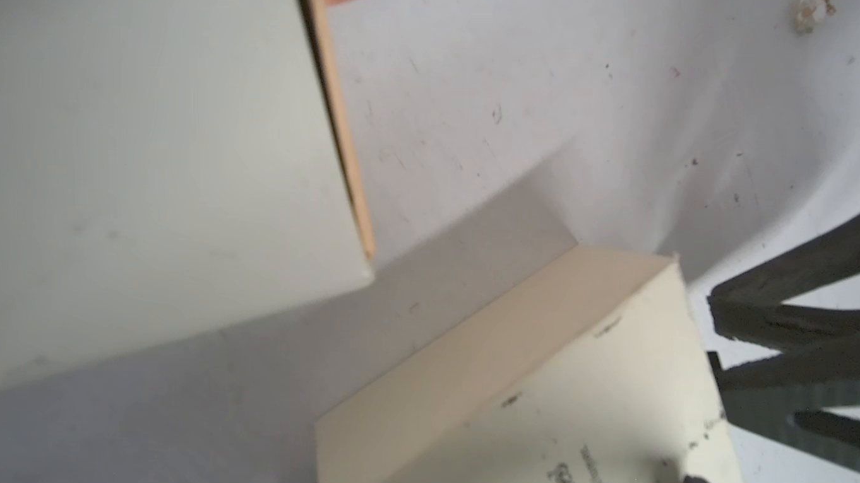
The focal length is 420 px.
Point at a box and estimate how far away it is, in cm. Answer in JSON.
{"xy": [504, 465], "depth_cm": 8.2}
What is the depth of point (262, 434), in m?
0.093
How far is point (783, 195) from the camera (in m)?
0.155
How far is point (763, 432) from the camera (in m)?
0.107
